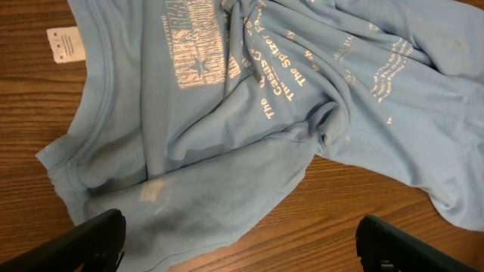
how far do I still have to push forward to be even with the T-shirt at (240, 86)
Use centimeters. 16.5 cm.
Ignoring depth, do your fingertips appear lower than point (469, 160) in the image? Yes.
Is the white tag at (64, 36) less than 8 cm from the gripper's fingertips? No.
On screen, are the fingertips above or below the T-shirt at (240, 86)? Below.
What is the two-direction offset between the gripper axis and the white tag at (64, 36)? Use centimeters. 14.2 cm to the left and 5.9 cm up.
